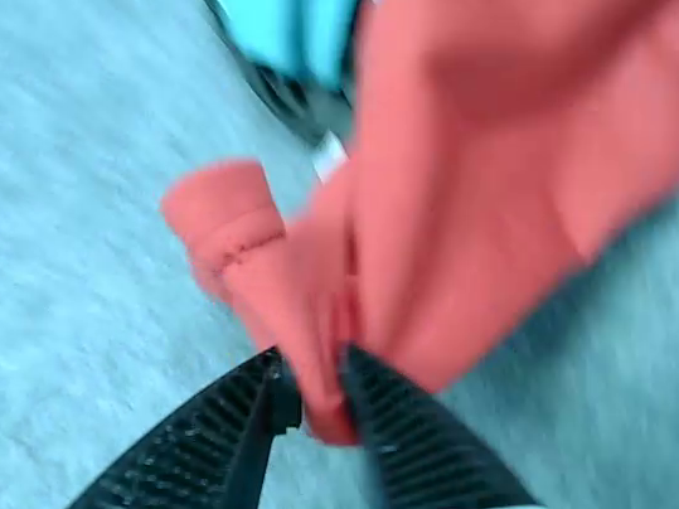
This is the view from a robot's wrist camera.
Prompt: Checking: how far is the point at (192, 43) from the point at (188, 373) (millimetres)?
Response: Somewhere around 166 millimeters.

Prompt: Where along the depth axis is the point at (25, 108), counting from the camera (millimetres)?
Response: 297 millimeters or so.

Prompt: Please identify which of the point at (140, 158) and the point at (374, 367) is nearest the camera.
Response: That's the point at (374, 367).

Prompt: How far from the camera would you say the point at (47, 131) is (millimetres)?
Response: 292 millimeters.

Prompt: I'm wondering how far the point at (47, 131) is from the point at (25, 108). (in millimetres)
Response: Close to 19 millimeters.

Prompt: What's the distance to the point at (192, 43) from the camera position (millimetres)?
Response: 293 millimeters.

